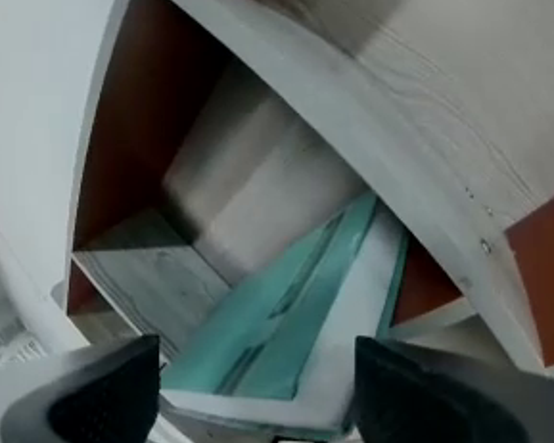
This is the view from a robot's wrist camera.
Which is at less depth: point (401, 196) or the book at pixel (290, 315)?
point (401, 196)
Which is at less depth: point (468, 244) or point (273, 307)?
point (468, 244)
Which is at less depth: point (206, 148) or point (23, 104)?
point (206, 148)
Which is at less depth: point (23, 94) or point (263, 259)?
point (263, 259)
